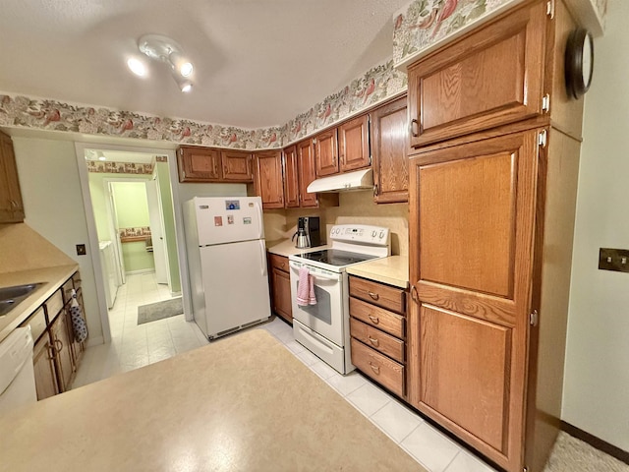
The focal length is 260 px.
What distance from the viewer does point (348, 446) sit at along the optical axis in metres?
0.48

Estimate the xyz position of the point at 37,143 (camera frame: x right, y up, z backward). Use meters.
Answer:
(-2.54, 0.85, -2.41)

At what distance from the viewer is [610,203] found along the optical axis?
1309mm

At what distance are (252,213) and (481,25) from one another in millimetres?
2360

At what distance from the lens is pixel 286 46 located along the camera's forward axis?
163cm

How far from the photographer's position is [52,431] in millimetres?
557

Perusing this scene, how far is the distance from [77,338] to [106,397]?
7.19ft

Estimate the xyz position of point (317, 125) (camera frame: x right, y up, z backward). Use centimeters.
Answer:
(3, 108, -256)

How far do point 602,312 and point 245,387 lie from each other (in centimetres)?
182

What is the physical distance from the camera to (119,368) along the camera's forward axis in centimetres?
236

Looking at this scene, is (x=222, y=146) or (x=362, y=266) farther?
(x=222, y=146)

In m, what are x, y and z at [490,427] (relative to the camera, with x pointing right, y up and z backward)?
(0.86, -0.93, -1.28)

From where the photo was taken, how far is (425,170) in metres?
1.42

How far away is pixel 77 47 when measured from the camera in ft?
5.03

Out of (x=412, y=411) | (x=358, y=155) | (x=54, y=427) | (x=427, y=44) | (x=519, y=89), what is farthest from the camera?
(x=358, y=155)

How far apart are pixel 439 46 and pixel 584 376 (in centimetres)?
190

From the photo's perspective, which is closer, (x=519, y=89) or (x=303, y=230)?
(x=519, y=89)

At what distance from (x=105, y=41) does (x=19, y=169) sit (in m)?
1.76

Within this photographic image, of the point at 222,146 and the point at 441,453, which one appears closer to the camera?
the point at 441,453

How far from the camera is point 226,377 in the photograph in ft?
2.37

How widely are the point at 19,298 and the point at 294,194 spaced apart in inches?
90.0

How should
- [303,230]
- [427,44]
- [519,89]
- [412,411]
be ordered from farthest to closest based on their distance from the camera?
1. [303,230]
2. [412,411]
3. [427,44]
4. [519,89]

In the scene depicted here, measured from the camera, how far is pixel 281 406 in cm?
60
